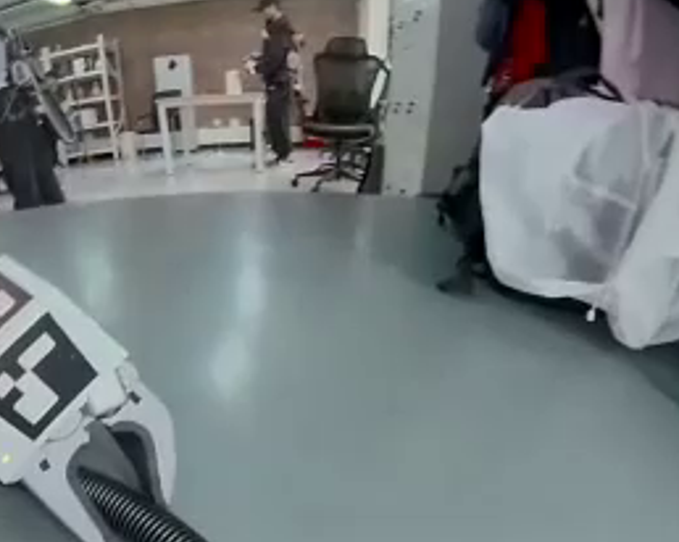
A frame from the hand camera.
Relative to the camera, is pixel <319, 132> farther off than pixel <582, 196>? Yes or no?
=> yes
which one is more distant pixel <17, 330> or pixel <443, 135>
=> pixel <443, 135>
How far does the camera sit from pixel <325, 332> (cm)? No need to be exact.
=> roughly 56 cm
Could you estimate how far pixel <475, 253> is from the camera (cm)? No need to be exact.
=> roughly 85 cm
Tell me if pixel <238, 451> is beyond 80 cm from the camera. Yes or no?
=> no
